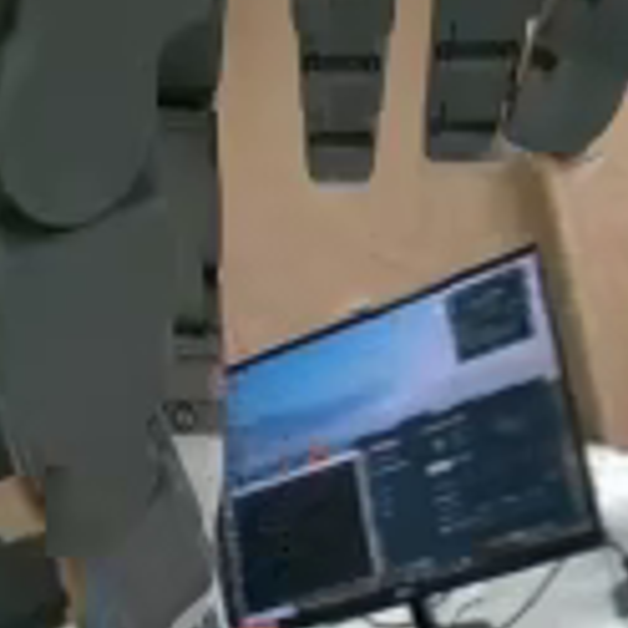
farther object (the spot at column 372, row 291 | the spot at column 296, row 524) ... The spot at column 372, row 291
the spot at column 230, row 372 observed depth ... 1085 mm
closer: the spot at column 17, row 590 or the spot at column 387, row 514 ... The spot at column 387, row 514
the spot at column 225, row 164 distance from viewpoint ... 2914 mm
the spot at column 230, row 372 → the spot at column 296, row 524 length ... 209 mm
